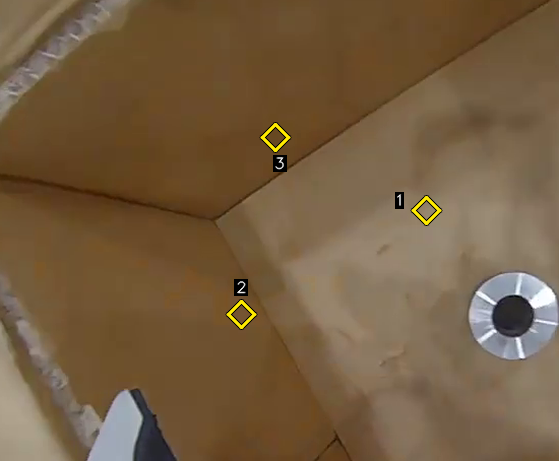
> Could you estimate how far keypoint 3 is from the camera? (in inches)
Approx. 9.9 inches.
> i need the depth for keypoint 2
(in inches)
Approx. 10.5 inches.
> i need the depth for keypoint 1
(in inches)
Approx. 10.2 inches.
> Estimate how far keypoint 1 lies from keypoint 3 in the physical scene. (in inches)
Approx. 3.3 inches.
